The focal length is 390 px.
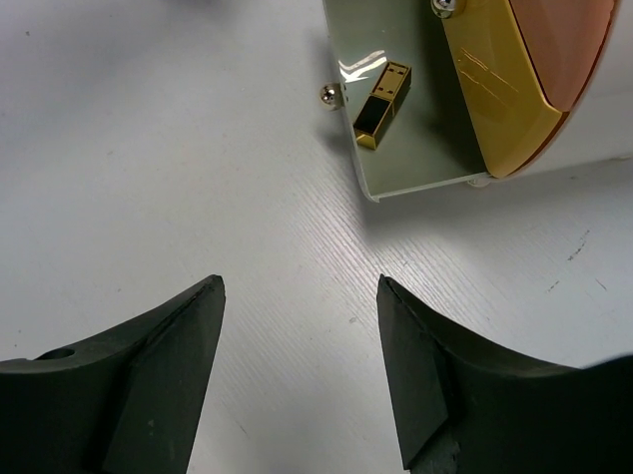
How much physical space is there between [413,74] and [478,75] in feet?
0.447

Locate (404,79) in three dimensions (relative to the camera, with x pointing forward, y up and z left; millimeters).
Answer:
(342, 138, -77)

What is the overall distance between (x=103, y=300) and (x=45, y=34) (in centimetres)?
32.8

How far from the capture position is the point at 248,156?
1.268 ft

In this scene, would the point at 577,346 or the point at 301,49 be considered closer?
the point at 577,346

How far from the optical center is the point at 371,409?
31.9cm

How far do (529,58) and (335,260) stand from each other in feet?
0.701

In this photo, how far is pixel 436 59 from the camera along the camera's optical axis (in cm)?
37.0

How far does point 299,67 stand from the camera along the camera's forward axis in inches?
15.97

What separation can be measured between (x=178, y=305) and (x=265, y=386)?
0.247 m

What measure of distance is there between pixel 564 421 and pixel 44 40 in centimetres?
58.6

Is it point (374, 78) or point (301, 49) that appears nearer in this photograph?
point (374, 78)

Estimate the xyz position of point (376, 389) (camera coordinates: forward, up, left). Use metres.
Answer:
(0.322, -0.127, -0.050)

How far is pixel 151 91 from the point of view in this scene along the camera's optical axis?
41.7cm

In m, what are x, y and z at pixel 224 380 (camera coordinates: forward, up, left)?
(0.336, -0.125, 0.080)

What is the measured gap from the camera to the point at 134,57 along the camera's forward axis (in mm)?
431

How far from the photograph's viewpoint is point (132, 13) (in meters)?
0.446

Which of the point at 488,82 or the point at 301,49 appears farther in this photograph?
the point at 301,49

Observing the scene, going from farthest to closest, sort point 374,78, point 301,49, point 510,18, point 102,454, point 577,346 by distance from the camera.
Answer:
1. point 301,49
2. point 374,78
3. point 577,346
4. point 510,18
5. point 102,454

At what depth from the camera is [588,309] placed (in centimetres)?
32.1

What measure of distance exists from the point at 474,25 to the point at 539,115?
8.2cm

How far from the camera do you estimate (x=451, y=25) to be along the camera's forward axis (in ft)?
0.880

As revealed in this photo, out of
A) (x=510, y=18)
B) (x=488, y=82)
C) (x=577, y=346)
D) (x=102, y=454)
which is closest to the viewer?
(x=102, y=454)
